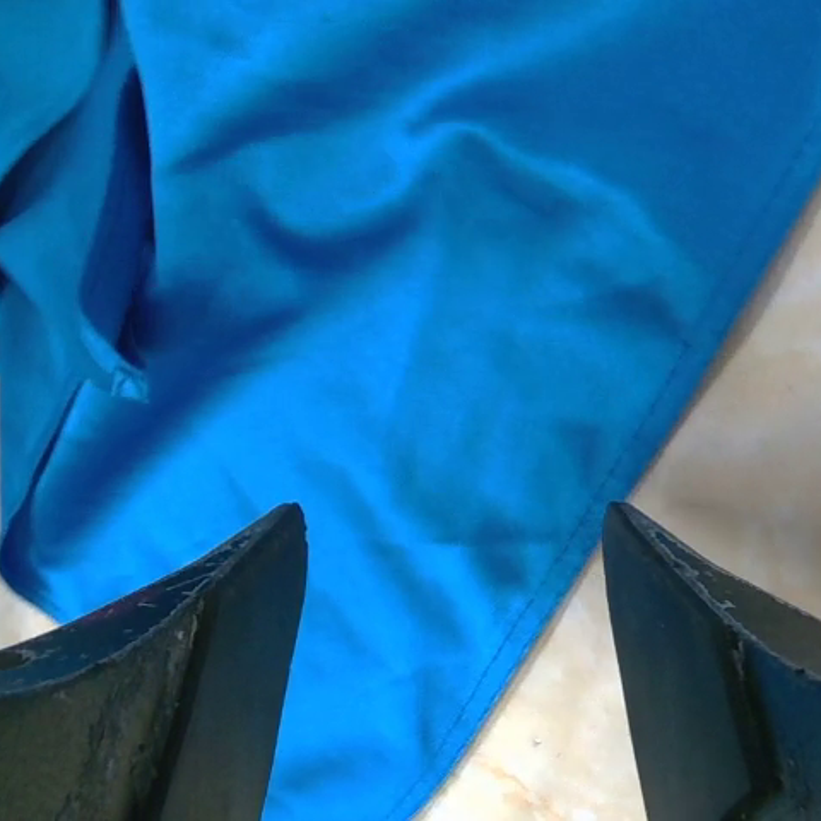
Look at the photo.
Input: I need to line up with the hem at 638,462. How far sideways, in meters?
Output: 0.039 m right
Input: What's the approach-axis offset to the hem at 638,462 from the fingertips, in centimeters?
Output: 1.2 cm
